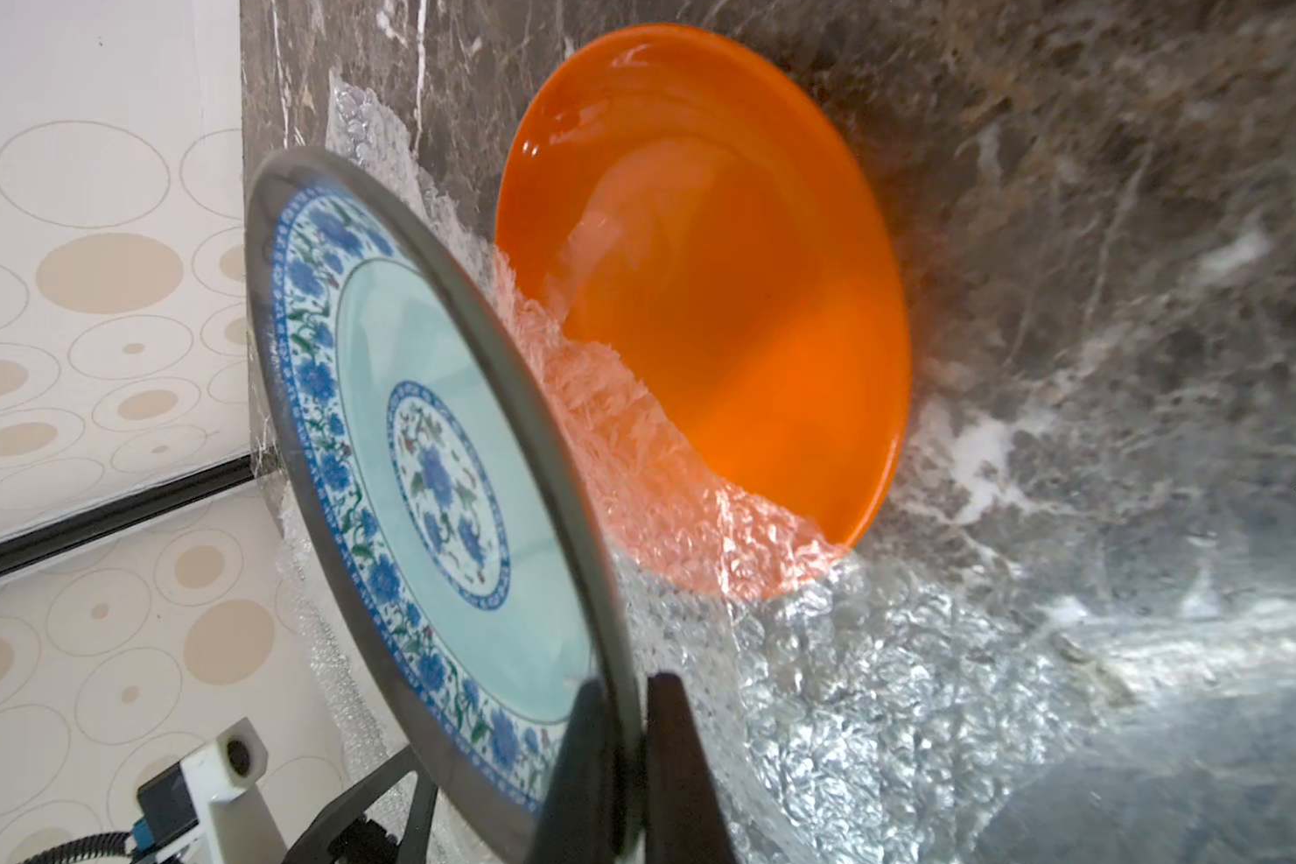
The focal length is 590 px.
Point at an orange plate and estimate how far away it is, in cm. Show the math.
Position in the image: (694, 233)
Opposite edges: (545, 84), (907, 418)
Span in the image = sqrt((907 - 545)^2 + (418 - 84)^2) = 493 px
Physical span: about 12.7 cm
Depth = focal length * physical span / span in the image = 590 * 12.7 / 493 = 15.2 cm
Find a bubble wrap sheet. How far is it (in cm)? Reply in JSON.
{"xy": [880, 707], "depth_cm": 17.1}
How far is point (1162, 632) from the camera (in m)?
0.117
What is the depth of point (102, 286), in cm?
54.8
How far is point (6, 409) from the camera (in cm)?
59.8
